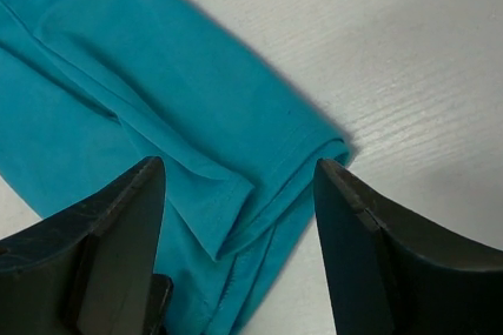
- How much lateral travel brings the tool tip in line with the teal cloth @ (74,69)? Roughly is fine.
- 12 centimetres left to line up with the teal cloth @ (74,69).
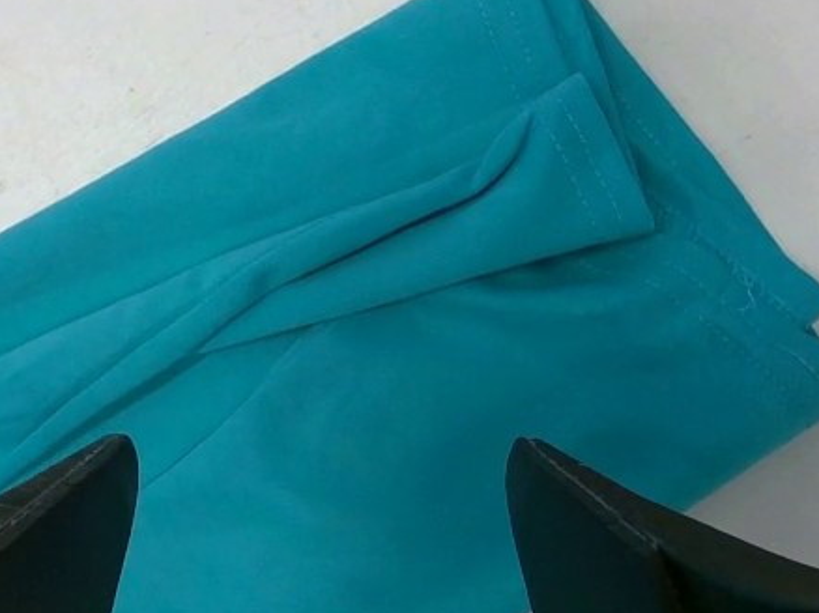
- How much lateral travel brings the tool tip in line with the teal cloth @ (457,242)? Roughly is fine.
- 4 centimetres right to line up with the teal cloth.
